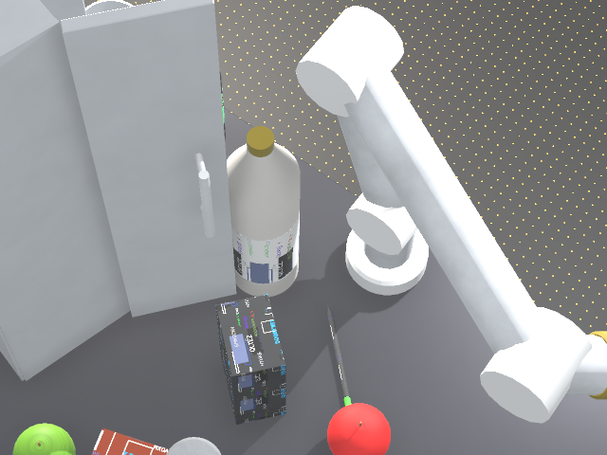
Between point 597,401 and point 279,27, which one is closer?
point 597,401

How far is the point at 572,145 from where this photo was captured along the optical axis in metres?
2.590

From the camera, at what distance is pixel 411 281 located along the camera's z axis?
1668mm

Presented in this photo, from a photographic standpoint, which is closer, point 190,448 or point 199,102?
point 199,102

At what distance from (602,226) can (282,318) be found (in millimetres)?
1029

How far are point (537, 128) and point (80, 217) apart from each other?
139.0 centimetres

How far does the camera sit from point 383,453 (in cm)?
154.8

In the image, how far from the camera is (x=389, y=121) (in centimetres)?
135.6

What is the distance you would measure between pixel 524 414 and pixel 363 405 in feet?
0.878

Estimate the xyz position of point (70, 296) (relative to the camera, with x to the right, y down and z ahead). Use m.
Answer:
(-0.270, 0.080, 1.539)

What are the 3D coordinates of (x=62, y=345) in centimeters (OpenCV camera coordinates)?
(-29.5, 14.4, 162.0)

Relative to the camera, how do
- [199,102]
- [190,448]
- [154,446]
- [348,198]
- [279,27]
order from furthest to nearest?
[279,27] > [348,198] > [154,446] > [190,448] > [199,102]

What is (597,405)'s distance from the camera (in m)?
1.622

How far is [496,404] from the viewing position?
5.319 ft

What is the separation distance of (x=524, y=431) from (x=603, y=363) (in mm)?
295

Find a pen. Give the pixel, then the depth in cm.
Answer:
[338, 356], 164.0 cm

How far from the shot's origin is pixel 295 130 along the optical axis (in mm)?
2599

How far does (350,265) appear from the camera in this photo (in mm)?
1678

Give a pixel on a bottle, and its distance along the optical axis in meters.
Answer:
(264, 214), 1.493 meters
